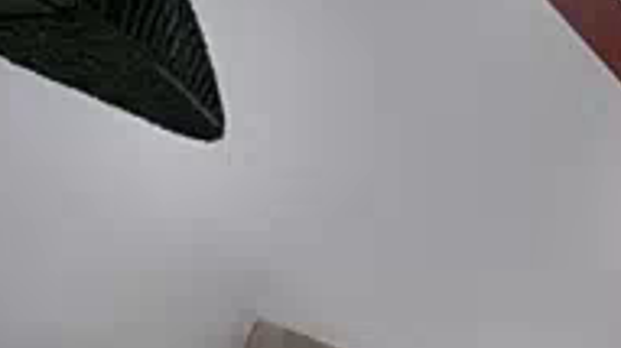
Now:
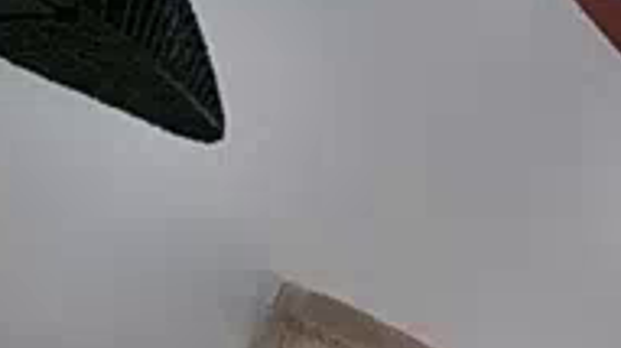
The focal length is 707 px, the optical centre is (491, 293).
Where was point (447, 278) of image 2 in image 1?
[429, 311]
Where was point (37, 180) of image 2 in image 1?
[3, 220]
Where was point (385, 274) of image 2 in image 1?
[364, 309]
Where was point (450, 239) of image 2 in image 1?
[433, 271]
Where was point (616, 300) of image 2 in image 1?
[605, 330]
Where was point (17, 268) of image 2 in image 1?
out of view
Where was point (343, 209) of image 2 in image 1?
[322, 243]
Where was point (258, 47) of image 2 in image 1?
[239, 79]
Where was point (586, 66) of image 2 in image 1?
[579, 90]
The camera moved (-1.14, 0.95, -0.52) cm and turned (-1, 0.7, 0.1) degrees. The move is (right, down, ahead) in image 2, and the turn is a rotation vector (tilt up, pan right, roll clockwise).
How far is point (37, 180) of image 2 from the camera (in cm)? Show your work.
Same point in image 1: (3, 220)
Lens distortion: small
With the camera's turn undone = (3, 220) rotated by (1, -0.7, -0.1) degrees = (-11, 208)
Shift in x = -11 - 37 = -48 px
Pixels from centre = -11 - 491 = -502 px
Depth = (focal length * move right - pixels from centre * move ahead) / shift = (707 * (-1.14) - (-502) * (-0.52)) / (-48) = (-805.98 - 261.04) / (-48) = -1067.02 / (-48) = 22.2 cm
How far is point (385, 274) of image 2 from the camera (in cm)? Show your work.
Same point in image 1: (364, 309)
Lens distortion: small
With the camera's turn undone = (364, 309) rotated by (1, -0.7, -0.1) degrees = (355, 297)
Shift in x = 355 - 385 = -30 px
Pixels from centre = 355 - 491 = -136 px
Depth = (focal length * move right - pixels from centre * move ahead) / shift = (707 * (-1.14) - (-136) * (-0.52)) / (-30) = (-805.98 - 70.72) / (-30) = -876.7 / (-30) = 29.2 cm
